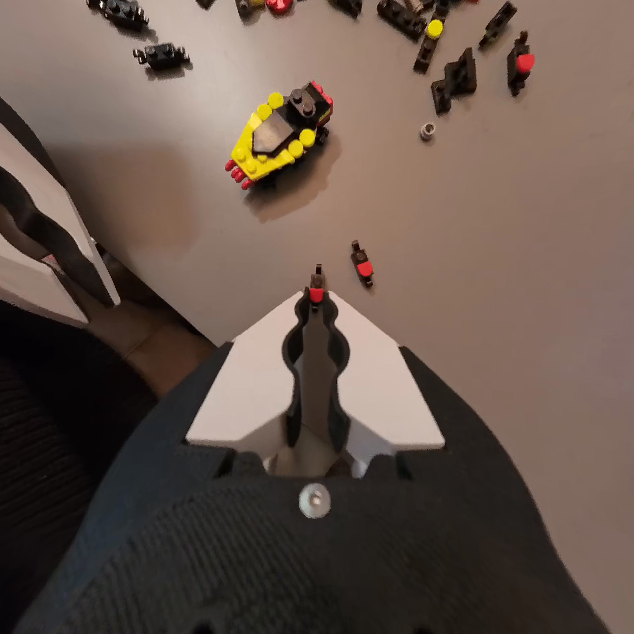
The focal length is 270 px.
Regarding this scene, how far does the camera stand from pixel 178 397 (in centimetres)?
7.5

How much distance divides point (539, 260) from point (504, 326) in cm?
4.4

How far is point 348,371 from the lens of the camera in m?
0.083

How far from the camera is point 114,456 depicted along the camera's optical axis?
0.178 metres

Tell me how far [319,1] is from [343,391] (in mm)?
216

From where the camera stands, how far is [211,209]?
0.160 metres

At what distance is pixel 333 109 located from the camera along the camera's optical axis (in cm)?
15.6

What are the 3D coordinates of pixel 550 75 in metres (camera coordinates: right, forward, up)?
(0.134, 0.153, 0.138)

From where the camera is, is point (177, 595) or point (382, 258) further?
point (382, 258)

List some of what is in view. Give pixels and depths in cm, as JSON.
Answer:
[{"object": "red cap", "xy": [366, 269], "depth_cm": 15.2}]

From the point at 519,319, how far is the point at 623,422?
91 mm

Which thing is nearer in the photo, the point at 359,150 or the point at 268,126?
the point at 268,126

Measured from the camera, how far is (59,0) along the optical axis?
15.3 cm

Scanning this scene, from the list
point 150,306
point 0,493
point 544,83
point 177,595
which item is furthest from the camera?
point 150,306

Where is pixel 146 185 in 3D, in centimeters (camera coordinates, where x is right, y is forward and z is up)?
(-10.2, 16.0, 7.9)

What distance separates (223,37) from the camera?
15.4 cm

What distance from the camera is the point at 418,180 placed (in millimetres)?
158

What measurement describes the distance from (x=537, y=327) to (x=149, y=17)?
0.292 metres
